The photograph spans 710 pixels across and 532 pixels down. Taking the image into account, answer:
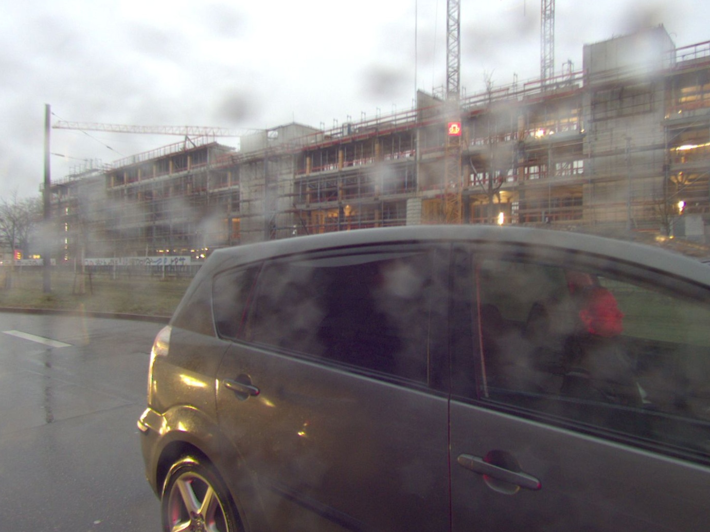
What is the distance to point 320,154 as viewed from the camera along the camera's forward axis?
2531 inches

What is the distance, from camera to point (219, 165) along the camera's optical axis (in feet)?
247

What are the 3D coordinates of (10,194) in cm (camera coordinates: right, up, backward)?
(-2041, 411, -2944)

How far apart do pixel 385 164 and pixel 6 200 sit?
1442 inches

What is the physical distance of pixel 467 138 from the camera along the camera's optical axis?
10.7 m

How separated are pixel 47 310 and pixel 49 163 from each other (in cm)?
1599

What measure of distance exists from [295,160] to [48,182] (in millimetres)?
41198

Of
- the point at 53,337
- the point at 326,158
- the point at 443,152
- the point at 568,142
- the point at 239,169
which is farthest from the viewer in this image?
the point at 239,169

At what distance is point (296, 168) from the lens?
65.7 m

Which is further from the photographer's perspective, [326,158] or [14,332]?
[326,158]

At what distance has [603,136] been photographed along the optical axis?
139ft

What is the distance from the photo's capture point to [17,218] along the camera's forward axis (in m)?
29.1

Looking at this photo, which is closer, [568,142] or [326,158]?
[568,142]

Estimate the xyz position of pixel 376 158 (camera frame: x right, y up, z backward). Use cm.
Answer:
(234, 1159, -5682)

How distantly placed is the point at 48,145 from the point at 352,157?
42.8 metres

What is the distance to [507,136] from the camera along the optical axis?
10091mm

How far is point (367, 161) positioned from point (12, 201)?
1448 inches

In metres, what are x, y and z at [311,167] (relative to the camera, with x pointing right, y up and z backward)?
(-5.81, 12.81, -68.10)

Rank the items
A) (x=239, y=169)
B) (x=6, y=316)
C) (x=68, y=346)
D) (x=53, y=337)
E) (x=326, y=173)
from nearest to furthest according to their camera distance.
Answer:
(x=68, y=346) < (x=53, y=337) < (x=6, y=316) < (x=326, y=173) < (x=239, y=169)

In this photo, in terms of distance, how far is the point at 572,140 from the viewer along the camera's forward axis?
43.7 meters

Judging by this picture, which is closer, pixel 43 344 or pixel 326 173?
pixel 43 344

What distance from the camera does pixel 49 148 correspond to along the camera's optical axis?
86.9ft

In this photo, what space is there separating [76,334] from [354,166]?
166ft
